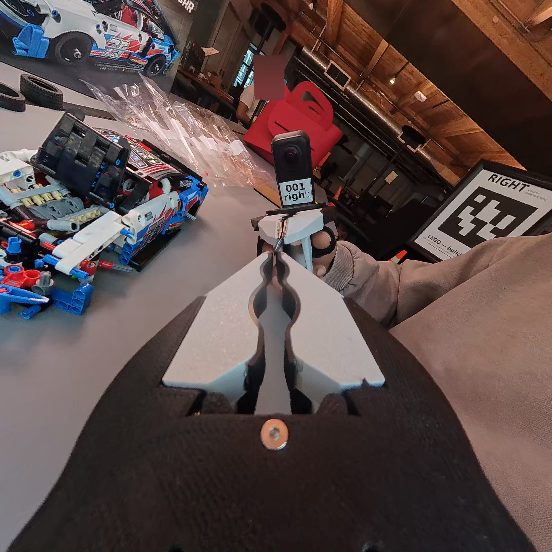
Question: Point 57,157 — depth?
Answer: 16.7 centimetres

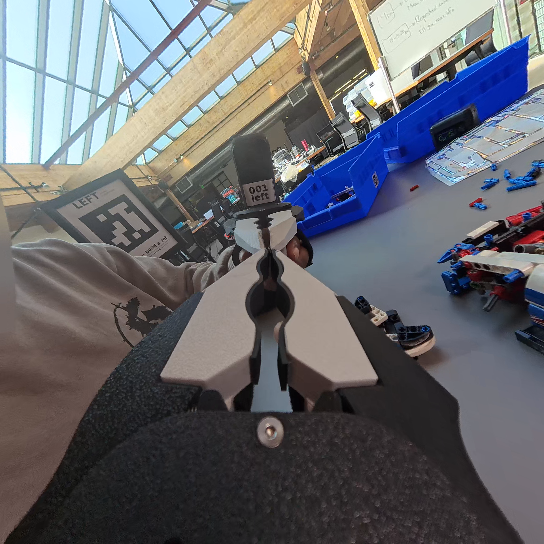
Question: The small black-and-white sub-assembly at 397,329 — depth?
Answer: 19.0 centimetres

